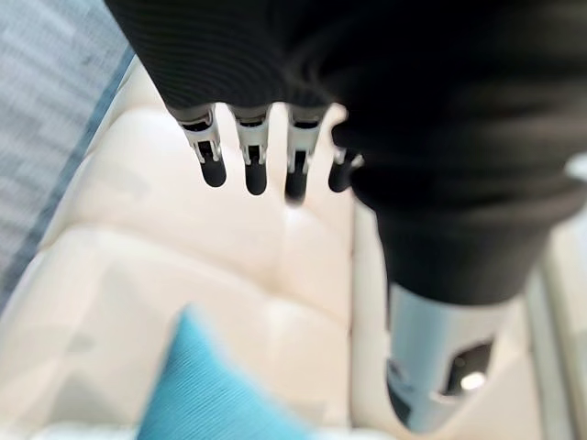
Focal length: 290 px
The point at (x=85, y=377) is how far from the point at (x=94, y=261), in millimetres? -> 103 millimetres
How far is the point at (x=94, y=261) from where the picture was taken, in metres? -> 0.280 metres
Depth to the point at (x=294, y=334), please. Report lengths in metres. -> 0.442 metres
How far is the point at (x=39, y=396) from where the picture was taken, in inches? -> 9.2 inches
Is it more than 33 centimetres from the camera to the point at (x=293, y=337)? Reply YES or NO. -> YES
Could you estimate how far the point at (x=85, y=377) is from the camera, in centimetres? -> 25.0 centimetres
